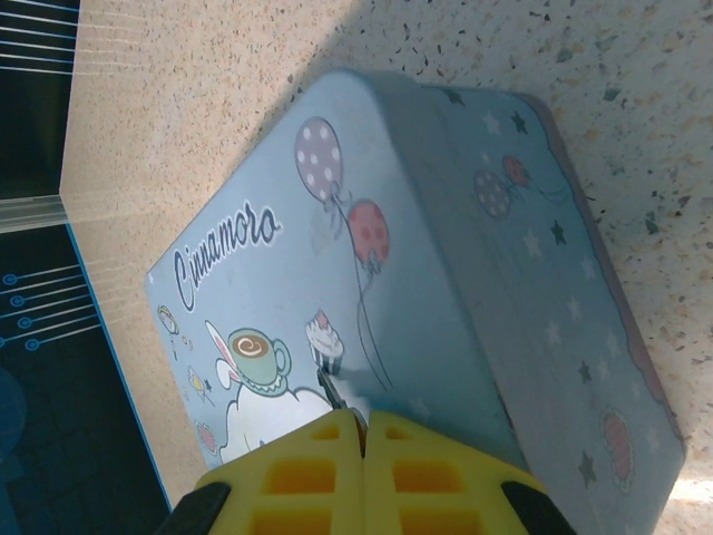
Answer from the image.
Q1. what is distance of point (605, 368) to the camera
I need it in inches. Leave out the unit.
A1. 4.1

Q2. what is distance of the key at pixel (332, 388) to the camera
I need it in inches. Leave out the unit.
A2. 4.2

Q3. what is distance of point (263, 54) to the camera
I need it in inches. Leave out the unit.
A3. 8.6

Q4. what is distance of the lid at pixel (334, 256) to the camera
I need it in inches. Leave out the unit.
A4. 3.7

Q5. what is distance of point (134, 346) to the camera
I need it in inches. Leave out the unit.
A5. 22.1

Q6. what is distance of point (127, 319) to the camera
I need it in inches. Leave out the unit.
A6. 21.7

